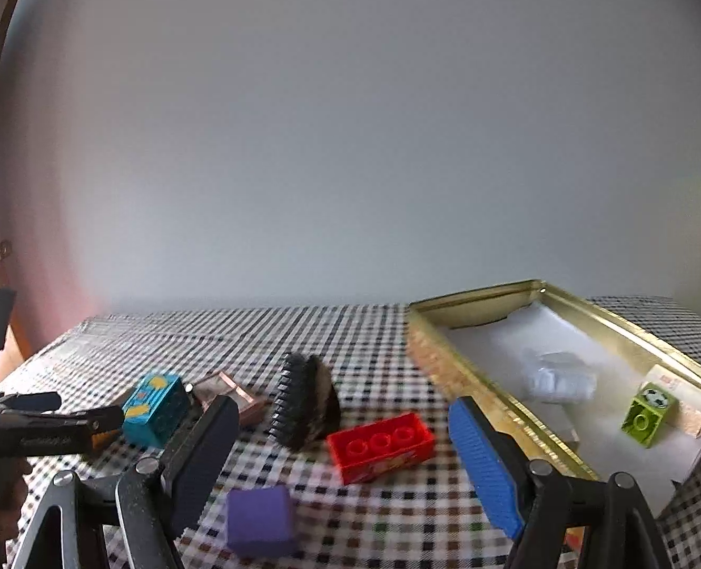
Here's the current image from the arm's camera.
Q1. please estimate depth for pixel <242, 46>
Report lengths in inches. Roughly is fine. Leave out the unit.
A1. 14

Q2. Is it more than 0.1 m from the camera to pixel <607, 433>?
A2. yep

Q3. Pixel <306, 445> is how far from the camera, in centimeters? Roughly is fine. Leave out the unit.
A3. 21

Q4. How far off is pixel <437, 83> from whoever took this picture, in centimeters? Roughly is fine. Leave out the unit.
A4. 35

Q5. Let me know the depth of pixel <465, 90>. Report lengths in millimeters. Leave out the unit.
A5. 350

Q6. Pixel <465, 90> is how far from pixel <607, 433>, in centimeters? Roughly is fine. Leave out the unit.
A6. 41

